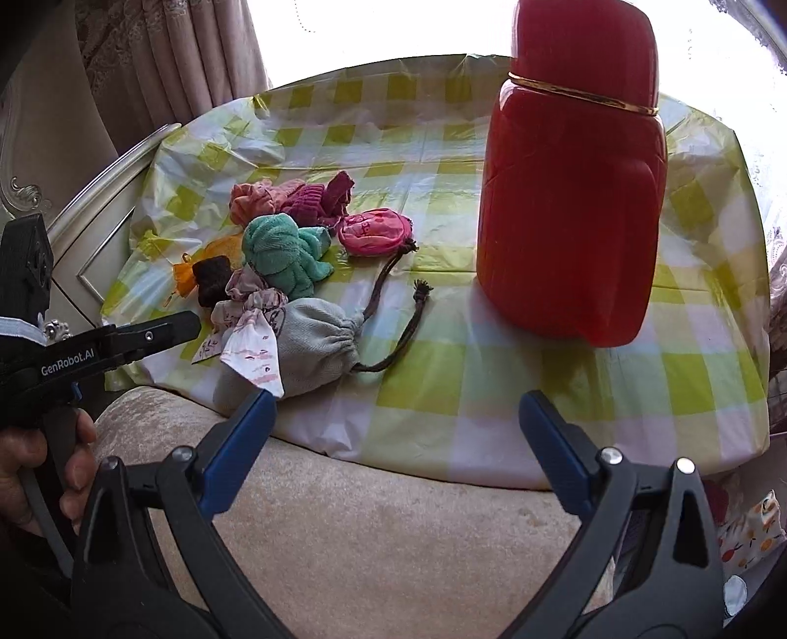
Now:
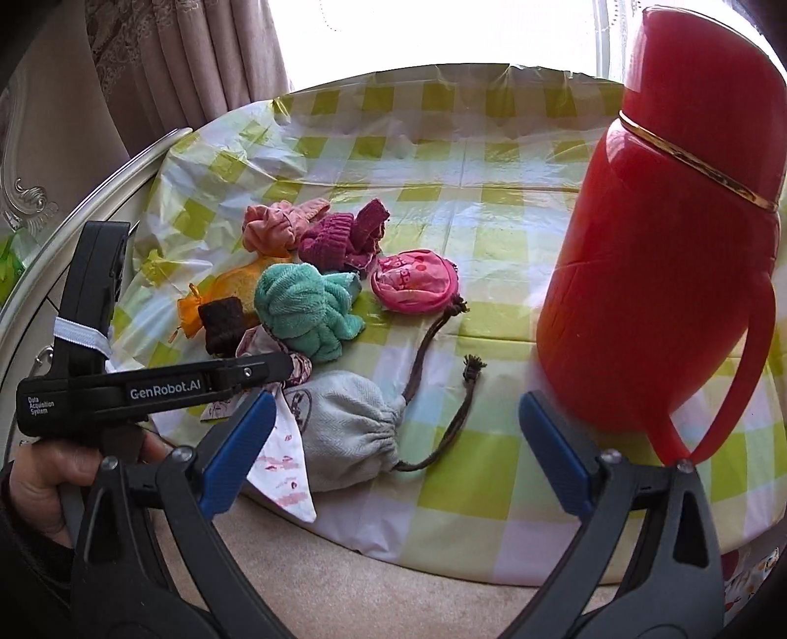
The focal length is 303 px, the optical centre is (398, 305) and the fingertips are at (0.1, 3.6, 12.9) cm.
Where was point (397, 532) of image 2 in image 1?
[358, 430]
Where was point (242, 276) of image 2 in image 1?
[230, 243]
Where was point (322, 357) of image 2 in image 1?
[297, 294]
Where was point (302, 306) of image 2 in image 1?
[280, 244]
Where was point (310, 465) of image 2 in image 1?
[283, 364]
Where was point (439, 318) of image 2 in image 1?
[394, 257]
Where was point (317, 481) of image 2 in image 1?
[290, 383]
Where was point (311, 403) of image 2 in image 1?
[285, 314]
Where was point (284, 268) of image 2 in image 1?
[265, 217]
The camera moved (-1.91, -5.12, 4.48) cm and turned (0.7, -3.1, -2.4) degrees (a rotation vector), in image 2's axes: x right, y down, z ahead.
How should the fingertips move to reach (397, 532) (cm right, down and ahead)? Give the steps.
In image 1: (358, 430)
Lens distortion: too large to triangulate
Estimated depth ≈ 14.3 cm
Right of the camera ≈ 0.0 cm
Down from the camera ≈ 13.5 cm
From the fingertips = (right, down, depth) - fingertips = (0.0, 13.5, 14.3) - (0.1, 3.6, 12.9) = (-0.1, 9.9, 1.4) cm
Is that point where the fingertips would close? no
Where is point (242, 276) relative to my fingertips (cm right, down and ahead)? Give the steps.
In image 1: (230, 243)
Lens distortion: too large to triangulate
Estimated depth ≈ 29.8 cm
Right of the camera ≈ -16.9 cm
Down from the camera ≈ -3.2 cm
From the fingertips = (right, down, depth) - fingertips = (-16.9, -3.2, 29.8) - (0.1, 3.6, 12.9) = (-17.0, -6.8, 16.9) cm
Is that point where the fingertips would close? no
